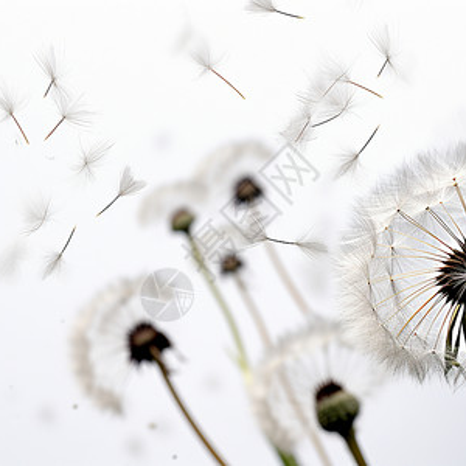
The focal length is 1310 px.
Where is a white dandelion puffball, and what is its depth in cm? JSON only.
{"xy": [107, 342], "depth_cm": 37.8}
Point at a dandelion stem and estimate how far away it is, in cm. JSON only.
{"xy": [221, 305], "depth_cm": 37.6}
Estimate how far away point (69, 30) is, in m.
0.378
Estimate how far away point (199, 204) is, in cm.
37.6
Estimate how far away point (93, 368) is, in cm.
37.9
